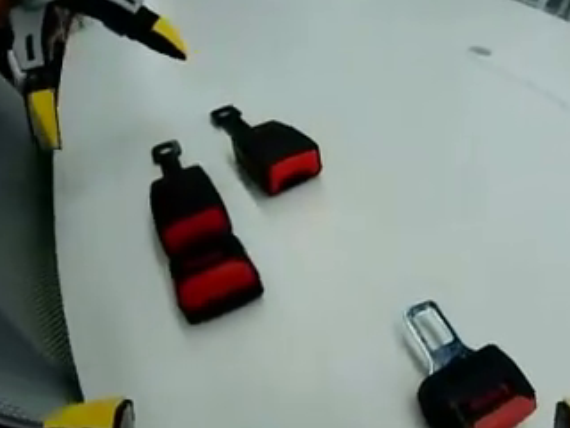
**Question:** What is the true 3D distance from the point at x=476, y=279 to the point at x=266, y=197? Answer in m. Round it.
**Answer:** Around 0.18 metres.

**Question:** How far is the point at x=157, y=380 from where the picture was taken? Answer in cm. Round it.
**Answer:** It's 20 centimetres away.

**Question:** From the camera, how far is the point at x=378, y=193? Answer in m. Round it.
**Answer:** 0.31 metres or so.

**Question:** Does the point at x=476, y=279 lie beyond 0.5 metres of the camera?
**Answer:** no

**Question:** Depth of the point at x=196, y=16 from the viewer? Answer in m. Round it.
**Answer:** 0.71 metres.

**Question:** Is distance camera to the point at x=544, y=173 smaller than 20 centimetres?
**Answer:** no

